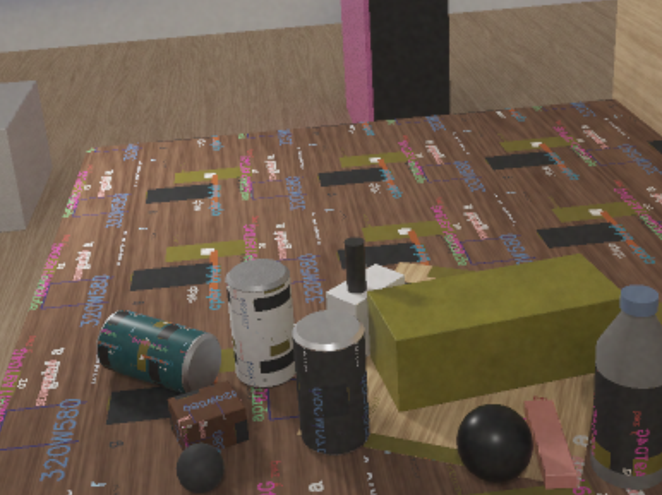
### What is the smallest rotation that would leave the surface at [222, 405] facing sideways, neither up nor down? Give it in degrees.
88

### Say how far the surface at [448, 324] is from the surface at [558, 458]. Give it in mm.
159

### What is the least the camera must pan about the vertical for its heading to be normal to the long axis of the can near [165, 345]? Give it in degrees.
29

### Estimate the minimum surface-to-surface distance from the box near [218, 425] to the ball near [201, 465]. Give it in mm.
20

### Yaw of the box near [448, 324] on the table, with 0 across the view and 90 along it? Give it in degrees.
14

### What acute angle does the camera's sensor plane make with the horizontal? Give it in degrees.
63

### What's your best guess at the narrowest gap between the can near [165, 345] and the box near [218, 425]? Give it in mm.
26

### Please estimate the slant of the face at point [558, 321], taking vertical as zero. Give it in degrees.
0

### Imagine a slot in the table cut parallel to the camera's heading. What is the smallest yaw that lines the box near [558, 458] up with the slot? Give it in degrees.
3

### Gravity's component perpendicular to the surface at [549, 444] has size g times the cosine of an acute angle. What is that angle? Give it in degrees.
0

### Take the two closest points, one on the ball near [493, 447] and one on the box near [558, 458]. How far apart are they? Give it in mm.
12

